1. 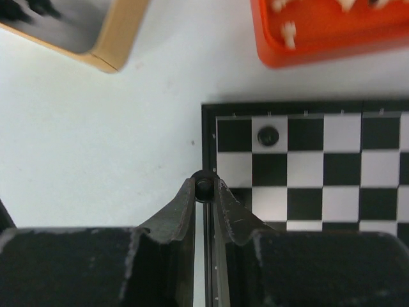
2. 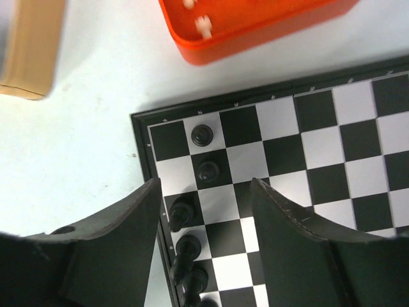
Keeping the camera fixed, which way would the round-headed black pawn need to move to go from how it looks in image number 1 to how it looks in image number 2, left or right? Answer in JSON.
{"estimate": "left"}
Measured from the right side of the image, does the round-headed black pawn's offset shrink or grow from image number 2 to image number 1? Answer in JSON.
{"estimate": "shrink"}
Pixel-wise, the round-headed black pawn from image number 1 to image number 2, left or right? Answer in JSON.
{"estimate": "left"}
